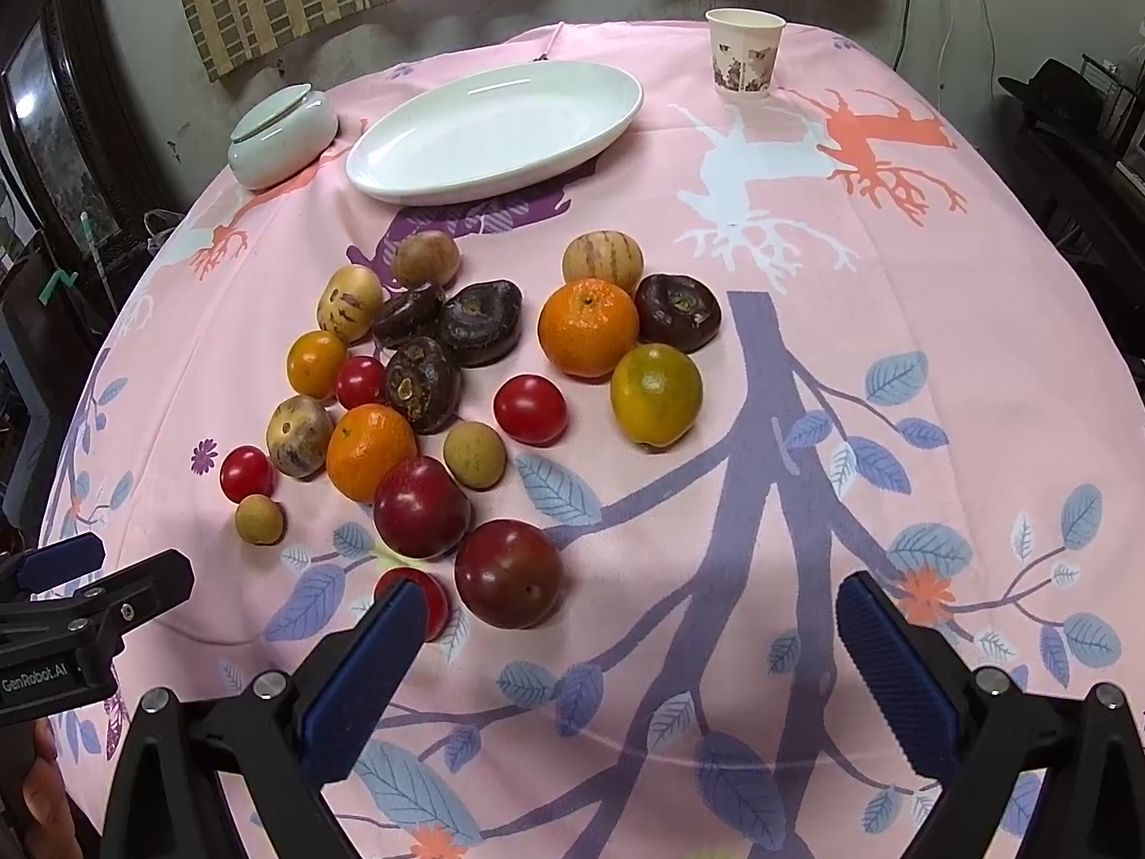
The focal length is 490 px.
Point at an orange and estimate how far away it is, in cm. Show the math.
Position in the image: (589, 325)
Edge pixels: (554, 364), (620, 288)
Size in the image = sqrt((620 - 554)^2 + (364 - 288)^2) = 101 px
Physical size ≈ 4.5 cm
Depth = focal length * physical size / size in the image = 490 * 4.5 / 101 = 21.8 cm
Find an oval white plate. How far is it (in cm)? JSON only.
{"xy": [490, 134], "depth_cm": 36.0}
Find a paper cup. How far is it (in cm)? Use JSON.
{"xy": [744, 36], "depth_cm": 31.1}
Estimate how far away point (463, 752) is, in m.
0.153
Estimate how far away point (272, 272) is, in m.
0.301
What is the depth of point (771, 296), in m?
0.254
